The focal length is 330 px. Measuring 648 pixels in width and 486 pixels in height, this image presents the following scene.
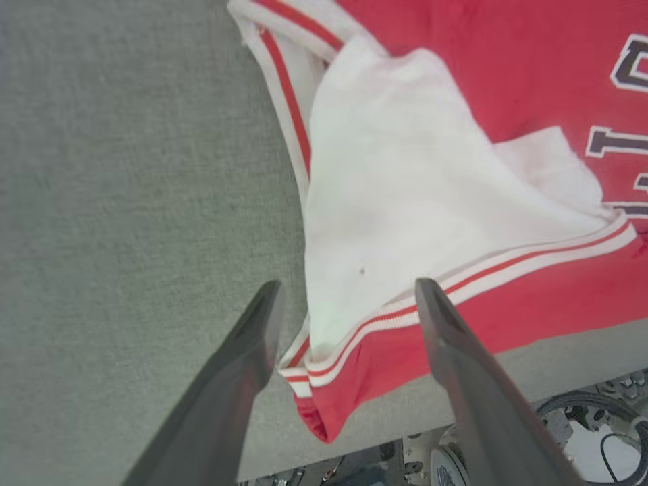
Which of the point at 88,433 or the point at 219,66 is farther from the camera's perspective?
the point at 88,433

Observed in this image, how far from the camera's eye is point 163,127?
0.422 ft

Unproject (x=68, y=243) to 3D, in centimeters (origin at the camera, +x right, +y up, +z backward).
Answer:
(-10.0, 0.0, -13.7)

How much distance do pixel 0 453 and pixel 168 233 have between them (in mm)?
144

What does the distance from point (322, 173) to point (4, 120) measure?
11.6cm

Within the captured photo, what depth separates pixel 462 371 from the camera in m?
0.068

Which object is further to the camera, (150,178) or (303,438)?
(303,438)

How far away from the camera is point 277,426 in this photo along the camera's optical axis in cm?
18.9

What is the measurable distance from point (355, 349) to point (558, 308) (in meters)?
0.125

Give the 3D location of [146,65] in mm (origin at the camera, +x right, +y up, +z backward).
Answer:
(-64, 64, -122)

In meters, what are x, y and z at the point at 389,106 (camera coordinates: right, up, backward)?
(0.026, 0.056, -0.133)

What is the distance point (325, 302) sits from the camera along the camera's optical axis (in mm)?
160

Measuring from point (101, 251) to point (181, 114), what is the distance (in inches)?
2.51

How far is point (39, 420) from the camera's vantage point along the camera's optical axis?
0.163m

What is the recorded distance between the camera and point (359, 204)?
0.145 meters

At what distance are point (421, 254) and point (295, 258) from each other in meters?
0.061

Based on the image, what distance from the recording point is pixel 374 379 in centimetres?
18.7

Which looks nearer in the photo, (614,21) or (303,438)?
(614,21)

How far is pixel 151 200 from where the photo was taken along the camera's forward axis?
0.136m

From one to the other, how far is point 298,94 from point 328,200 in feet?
0.145

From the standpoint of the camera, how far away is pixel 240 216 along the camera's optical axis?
14.2cm
